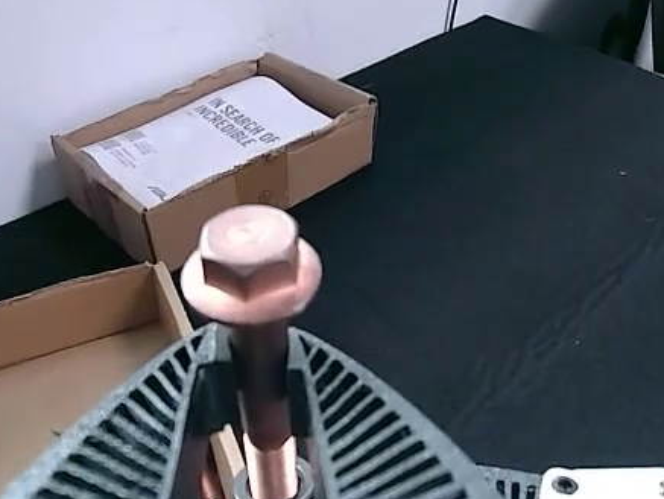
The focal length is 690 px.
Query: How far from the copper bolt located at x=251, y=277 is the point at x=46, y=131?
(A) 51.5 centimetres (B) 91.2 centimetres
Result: A
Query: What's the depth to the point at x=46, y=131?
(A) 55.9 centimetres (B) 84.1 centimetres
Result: A
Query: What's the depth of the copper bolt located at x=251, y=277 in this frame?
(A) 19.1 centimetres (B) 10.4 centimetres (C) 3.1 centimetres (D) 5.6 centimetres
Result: B
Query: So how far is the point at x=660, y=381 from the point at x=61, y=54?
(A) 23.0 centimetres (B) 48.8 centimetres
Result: B
